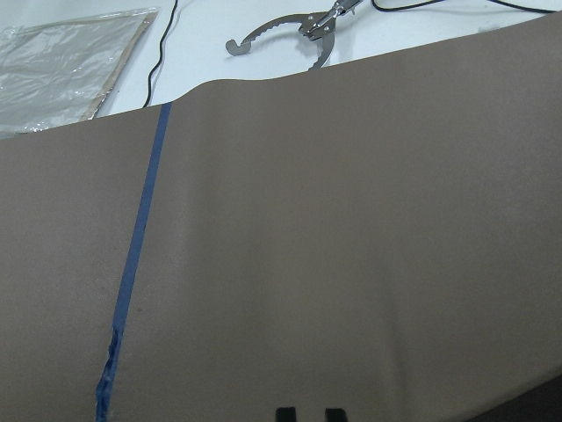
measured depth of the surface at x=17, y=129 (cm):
59
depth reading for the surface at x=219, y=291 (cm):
25
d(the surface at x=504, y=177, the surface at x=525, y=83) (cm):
8
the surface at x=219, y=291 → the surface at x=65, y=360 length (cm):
11
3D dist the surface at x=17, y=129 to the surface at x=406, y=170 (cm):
58
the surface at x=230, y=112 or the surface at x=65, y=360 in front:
surface at x=65, y=360
